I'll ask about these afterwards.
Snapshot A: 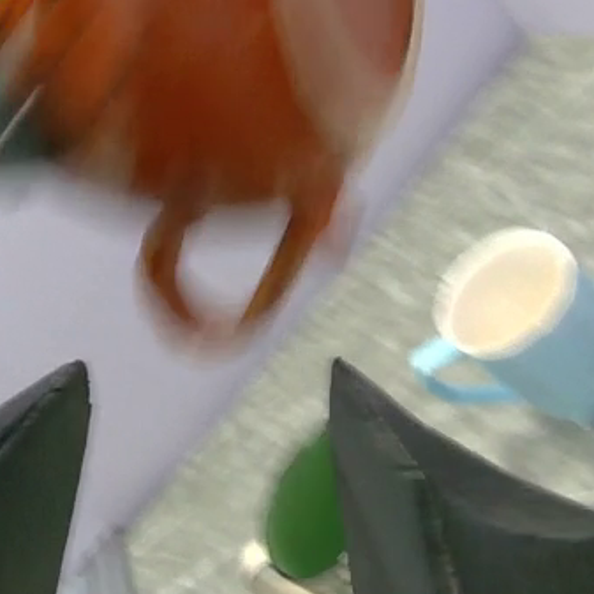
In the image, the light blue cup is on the right.
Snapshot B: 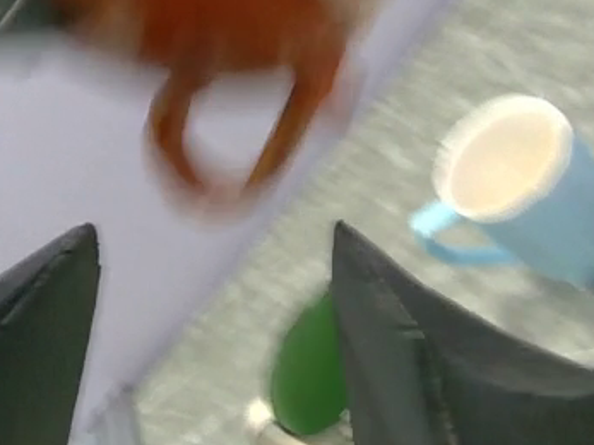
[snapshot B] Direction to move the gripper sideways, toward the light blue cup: right.
